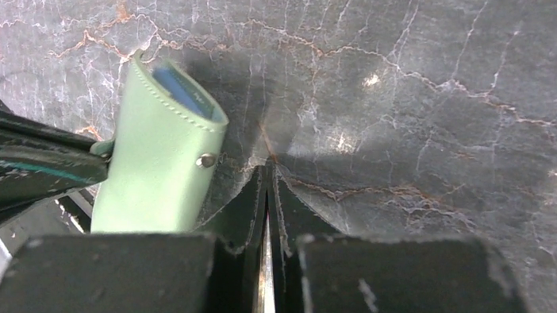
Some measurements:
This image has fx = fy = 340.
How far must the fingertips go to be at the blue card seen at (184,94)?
0.049m.
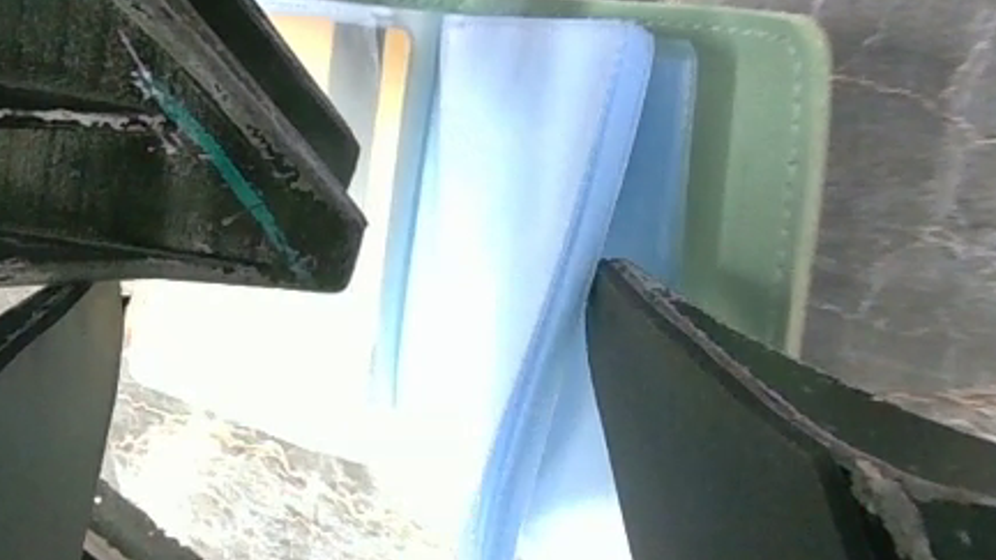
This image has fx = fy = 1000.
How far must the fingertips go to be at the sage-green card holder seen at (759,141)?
0.074m.
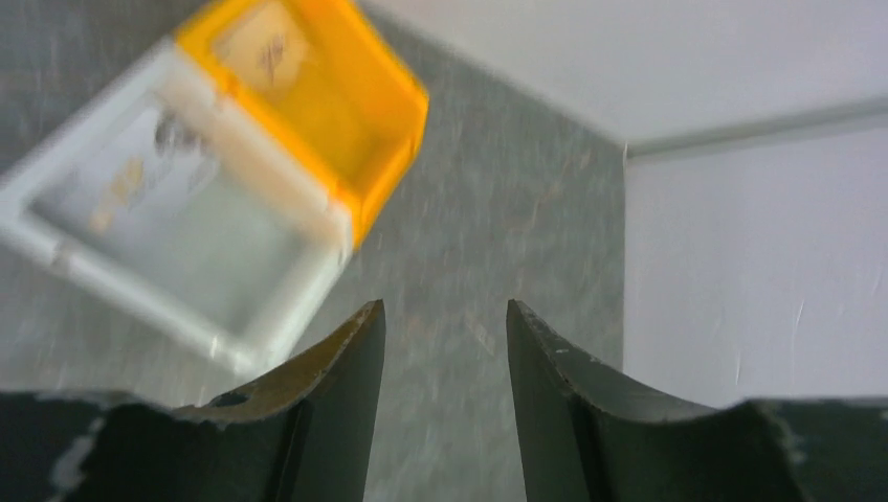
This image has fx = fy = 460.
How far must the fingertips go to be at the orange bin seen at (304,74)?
0.274m.
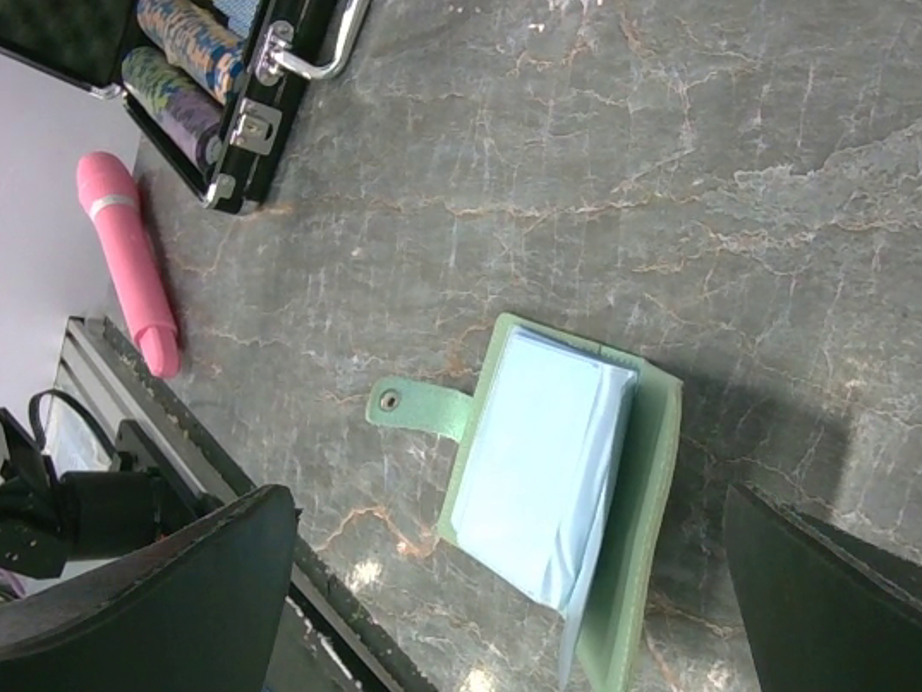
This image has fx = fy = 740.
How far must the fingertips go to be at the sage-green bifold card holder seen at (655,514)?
0.062m.
